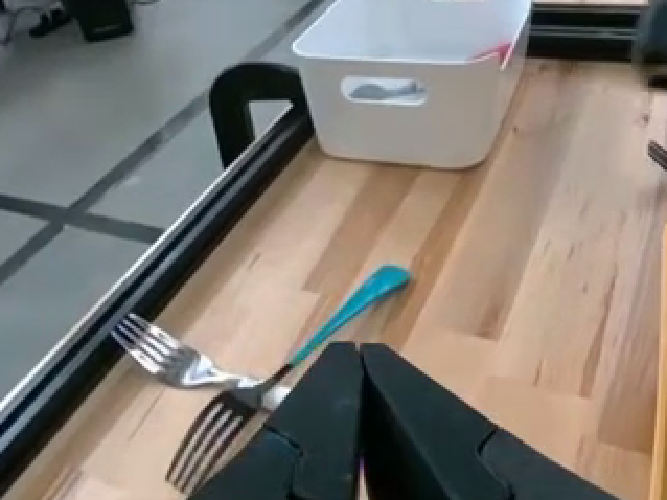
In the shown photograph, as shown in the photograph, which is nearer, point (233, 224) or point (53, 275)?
point (233, 224)

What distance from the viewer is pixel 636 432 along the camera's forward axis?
29.4 cm

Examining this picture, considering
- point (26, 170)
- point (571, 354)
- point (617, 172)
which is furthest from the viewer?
point (26, 170)

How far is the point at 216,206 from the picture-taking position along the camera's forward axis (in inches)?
17.43

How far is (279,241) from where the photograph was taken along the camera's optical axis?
0.429 meters

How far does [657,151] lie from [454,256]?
0.496 ft

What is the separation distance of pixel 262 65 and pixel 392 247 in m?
0.206

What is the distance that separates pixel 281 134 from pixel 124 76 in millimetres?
2706

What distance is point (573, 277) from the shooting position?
0.373 metres

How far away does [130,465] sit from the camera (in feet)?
1.008

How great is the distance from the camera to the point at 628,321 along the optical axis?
34.4 cm

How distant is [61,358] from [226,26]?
3164mm

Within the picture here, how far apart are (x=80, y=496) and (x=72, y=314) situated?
156.2 centimetres

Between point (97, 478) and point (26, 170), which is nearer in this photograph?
point (97, 478)

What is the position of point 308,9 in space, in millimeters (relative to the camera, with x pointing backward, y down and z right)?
(-3306, -1170, -127)

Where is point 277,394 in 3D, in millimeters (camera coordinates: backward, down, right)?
(-324, 69, -28)

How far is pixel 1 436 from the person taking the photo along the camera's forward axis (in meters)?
0.313

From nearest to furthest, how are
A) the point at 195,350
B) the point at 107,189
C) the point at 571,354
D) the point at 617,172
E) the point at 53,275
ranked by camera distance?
1. the point at 571,354
2. the point at 195,350
3. the point at 617,172
4. the point at 53,275
5. the point at 107,189

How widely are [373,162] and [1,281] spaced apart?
1.722 meters

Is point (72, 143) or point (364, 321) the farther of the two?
point (72, 143)

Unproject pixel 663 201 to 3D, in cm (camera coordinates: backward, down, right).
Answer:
(-41.4, -2.9, 19.7)

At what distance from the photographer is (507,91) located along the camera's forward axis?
48.1 cm

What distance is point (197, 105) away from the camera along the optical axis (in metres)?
2.640
